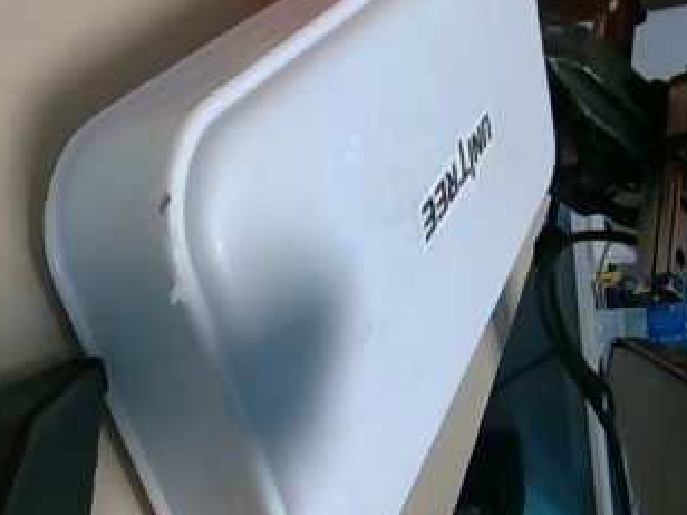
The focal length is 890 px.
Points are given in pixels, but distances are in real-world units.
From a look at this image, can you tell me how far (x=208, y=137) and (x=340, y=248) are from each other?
1.44 inches

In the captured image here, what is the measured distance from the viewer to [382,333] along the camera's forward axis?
16.1 cm

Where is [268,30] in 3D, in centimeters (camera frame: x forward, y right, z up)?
(15.5, -1.3, 3.9)

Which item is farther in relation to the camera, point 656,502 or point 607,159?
point 607,159

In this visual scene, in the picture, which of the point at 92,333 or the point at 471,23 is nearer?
the point at 92,333

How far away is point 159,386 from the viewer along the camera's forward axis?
0.408 ft

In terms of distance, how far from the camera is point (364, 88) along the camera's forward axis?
0.159 metres

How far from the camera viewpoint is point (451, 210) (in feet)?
0.654

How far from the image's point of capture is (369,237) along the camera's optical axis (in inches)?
6.22

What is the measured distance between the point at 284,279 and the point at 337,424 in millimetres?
28

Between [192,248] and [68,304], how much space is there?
2.5 centimetres

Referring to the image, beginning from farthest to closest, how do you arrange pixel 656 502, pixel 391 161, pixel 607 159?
pixel 607 159 → pixel 391 161 → pixel 656 502

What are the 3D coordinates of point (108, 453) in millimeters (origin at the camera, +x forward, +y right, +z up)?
(137, -38, -31)

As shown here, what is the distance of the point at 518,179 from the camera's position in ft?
0.830

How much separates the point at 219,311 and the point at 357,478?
1.85 inches

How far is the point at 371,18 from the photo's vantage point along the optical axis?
16.5 centimetres

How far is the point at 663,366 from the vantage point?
0.372 ft

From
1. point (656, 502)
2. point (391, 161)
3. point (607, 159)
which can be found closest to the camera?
point (656, 502)

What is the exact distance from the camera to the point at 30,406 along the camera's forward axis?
0.330 feet

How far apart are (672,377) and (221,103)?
0.069m

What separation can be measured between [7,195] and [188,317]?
33 mm

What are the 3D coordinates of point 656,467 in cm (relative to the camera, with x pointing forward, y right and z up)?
(11.0, 3.9, -2.6)
